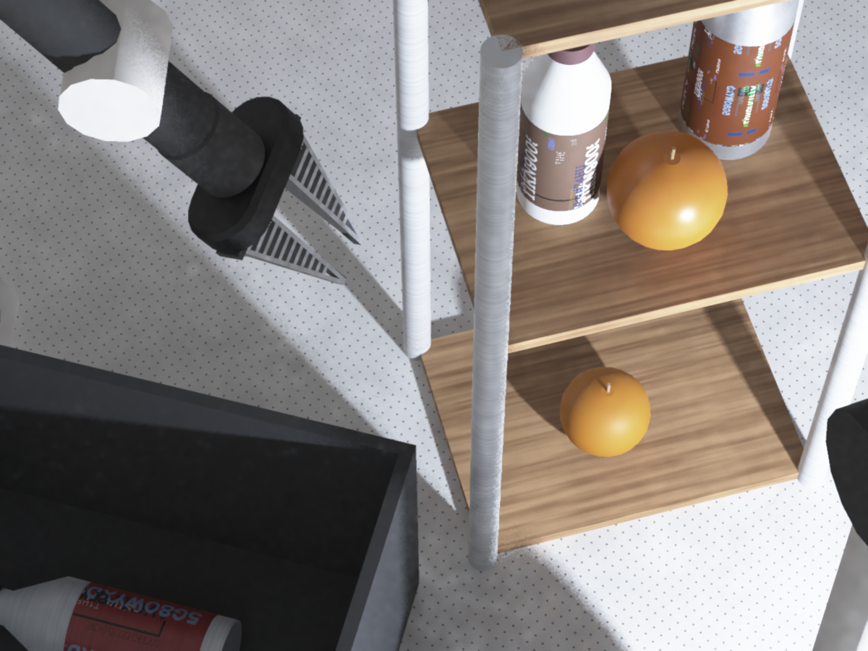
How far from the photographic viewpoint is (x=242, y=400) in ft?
5.456

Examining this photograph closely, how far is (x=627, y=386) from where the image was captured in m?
1.586

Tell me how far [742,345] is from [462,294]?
0.230 meters

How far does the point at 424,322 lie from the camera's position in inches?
64.36

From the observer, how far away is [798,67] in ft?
6.022

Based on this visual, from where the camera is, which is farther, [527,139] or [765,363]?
[765,363]

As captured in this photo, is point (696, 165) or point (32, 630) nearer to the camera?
point (696, 165)

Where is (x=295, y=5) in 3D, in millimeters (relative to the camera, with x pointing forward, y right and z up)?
(1874, -124, 286)

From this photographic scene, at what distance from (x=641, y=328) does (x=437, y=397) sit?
0.176m

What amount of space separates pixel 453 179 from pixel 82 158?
1.648 ft

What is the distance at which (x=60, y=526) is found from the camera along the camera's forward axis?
1.602 m

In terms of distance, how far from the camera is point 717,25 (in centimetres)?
129.7

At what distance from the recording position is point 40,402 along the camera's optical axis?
4.828ft

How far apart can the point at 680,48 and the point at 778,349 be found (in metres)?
0.314

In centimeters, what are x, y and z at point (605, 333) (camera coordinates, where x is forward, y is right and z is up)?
(168.2, 13.7, -0.7)

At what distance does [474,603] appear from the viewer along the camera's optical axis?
157.1cm
